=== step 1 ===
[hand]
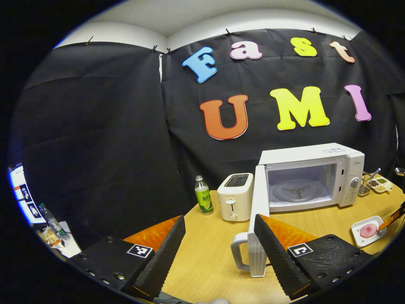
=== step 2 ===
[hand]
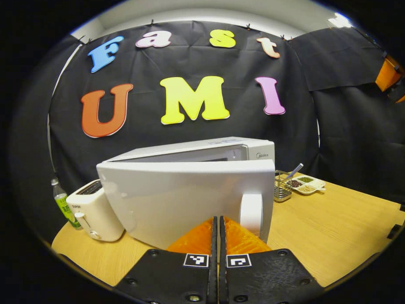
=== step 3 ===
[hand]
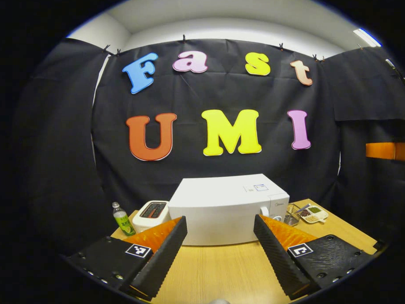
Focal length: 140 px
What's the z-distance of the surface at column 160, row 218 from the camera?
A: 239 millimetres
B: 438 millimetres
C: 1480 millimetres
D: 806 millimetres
B
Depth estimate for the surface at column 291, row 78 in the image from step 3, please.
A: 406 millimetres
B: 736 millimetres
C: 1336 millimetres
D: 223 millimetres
B
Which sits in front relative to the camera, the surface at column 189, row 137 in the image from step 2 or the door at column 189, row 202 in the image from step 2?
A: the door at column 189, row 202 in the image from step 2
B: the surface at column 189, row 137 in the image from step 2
A
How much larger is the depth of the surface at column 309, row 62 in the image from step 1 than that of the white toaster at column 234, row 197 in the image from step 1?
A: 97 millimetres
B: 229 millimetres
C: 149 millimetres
A
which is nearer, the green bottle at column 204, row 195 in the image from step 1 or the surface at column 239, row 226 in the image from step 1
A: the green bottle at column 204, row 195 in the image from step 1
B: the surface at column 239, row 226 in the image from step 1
B
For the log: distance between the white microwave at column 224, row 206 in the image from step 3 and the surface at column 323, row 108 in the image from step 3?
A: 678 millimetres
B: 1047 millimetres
B
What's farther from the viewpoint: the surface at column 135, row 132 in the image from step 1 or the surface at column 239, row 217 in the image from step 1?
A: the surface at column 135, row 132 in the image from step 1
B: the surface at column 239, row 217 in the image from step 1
A
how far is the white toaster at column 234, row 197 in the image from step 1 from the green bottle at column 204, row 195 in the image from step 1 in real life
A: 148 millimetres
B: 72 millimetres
A
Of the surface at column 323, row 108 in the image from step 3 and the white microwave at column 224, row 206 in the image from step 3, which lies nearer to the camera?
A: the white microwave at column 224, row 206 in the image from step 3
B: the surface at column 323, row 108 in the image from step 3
A
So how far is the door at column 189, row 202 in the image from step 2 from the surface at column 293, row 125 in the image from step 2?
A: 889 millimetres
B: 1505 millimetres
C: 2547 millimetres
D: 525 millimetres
A
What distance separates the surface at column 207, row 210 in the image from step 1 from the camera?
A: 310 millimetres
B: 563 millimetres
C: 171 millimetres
B
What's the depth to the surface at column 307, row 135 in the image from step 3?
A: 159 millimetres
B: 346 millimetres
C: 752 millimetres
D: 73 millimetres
C
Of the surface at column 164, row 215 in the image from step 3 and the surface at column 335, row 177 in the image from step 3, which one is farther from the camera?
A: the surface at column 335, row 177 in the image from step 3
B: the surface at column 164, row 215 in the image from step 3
A
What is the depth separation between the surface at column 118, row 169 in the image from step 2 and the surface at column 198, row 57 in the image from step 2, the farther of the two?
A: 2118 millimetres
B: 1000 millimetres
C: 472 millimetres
C
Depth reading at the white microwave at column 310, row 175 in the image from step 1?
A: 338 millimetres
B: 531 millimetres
B
